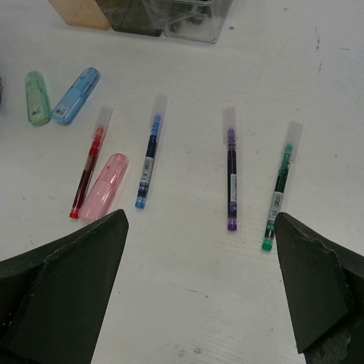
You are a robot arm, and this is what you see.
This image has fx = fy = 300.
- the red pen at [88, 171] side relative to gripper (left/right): Left.
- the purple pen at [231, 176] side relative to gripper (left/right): Right.
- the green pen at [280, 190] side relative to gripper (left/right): Right.
